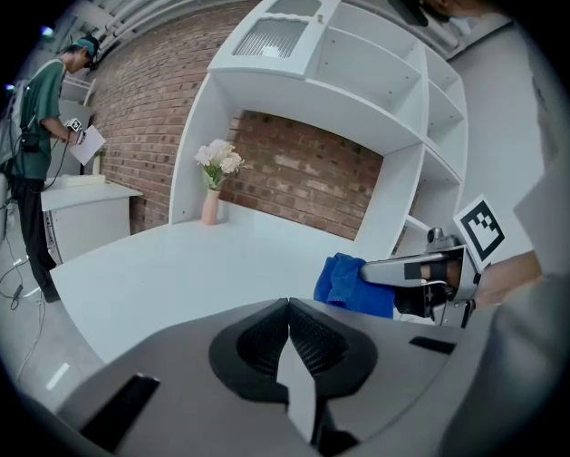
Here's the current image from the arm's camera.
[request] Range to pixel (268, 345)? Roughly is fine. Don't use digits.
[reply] Three inches
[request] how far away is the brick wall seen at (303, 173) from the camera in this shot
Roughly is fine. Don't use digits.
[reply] Twenty-four inches
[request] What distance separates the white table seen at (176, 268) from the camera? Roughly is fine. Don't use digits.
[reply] Nine inches
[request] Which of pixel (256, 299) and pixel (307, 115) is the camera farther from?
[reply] Pixel (307, 115)
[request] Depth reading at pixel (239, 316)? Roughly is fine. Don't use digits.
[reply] Three inches
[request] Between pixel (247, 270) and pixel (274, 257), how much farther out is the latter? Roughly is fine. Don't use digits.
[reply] Four inches
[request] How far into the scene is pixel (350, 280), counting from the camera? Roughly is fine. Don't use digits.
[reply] Six inches
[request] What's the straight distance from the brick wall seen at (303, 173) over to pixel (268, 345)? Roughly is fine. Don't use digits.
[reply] Twenty-five inches
